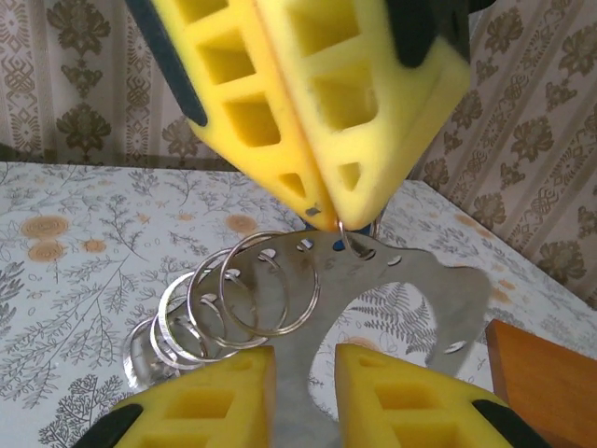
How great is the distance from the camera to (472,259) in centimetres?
52.1

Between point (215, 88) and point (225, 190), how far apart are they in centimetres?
45.5

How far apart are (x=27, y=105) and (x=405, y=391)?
0.593 metres

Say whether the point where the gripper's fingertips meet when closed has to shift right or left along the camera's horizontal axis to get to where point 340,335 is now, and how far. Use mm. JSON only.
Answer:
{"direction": "right", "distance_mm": 35}

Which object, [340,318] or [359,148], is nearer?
[359,148]

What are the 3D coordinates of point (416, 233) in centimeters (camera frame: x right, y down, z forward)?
(17.3, 1.5, 54.5)

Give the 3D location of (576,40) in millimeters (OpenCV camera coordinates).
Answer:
(394, -261, 515)

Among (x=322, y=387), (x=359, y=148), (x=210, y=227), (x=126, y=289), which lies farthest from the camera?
(x=210, y=227)

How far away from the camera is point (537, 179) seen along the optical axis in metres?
0.568

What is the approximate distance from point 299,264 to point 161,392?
43 mm

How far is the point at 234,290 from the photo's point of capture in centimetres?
9.3

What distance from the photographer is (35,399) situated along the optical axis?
22.5 centimetres

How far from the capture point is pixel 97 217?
392 mm

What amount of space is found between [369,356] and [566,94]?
2.045 ft

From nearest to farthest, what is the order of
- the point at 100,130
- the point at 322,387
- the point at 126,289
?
1. the point at 322,387
2. the point at 126,289
3. the point at 100,130

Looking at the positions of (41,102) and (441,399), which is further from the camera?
(41,102)

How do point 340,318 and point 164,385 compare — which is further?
point 340,318

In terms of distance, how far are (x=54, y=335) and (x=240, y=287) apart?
0.246 m

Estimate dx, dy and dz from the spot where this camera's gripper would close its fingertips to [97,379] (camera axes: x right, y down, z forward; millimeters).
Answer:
(-139, 70, 151)

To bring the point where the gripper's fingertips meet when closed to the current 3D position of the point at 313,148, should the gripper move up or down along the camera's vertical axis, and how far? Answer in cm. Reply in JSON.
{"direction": "up", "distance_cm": 4.9}

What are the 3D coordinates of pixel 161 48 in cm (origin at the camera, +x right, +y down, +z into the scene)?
(-2.6, -3.2, 6.6)

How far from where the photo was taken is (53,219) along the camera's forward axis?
37.0 cm

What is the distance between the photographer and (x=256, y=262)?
3.66 inches

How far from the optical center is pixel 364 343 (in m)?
0.334

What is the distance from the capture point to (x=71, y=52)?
0.467m

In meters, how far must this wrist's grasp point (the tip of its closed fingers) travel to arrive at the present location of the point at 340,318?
0.268

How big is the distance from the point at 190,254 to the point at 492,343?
32.1 centimetres
